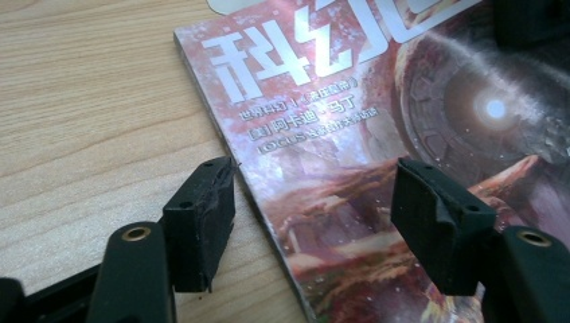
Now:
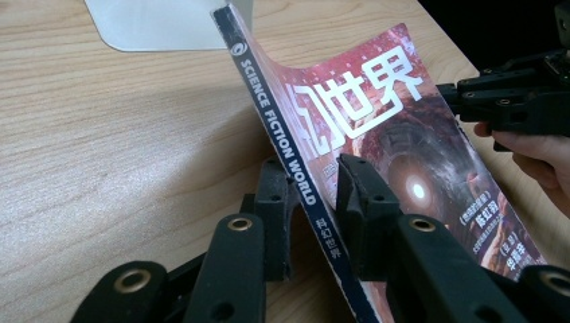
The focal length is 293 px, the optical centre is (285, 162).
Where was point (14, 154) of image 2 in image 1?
[146, 82]
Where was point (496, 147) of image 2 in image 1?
out of view
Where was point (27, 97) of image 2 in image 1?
[157, 46]
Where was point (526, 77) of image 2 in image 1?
out of view
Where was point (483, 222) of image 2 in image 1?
out of view
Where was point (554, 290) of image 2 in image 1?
on the gripper
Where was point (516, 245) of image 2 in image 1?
out of view
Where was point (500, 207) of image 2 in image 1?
out of view
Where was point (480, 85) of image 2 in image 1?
out of view
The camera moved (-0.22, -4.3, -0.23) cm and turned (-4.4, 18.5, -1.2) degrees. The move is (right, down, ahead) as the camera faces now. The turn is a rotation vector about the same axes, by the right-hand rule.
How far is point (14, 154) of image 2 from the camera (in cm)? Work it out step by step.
Match in image 1: (146, 82)
Lens distortion: small
With the camera's turn undone = (146, 82) rotated by (4.4, -18.5, 1.2) degrees = (-1, 28)
Parallax in y = 28 − 154 = -126 px
Pixels from centre = 28 − 162 = -134 px
Depth = (focal length × move down − pixels from centre × move ahead) ÷ parallax = (293 × (-4.3) − (-134) × (-0.23)) ÷ (-126) = (-1259.9 − 30.82) ÷ (-126) = -1290.72 ÷ (-126) = 10.2 cm
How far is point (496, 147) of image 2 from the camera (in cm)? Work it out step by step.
Match in image 1: out of view, so can't triangulate
Depth ≈ 21.6 cm
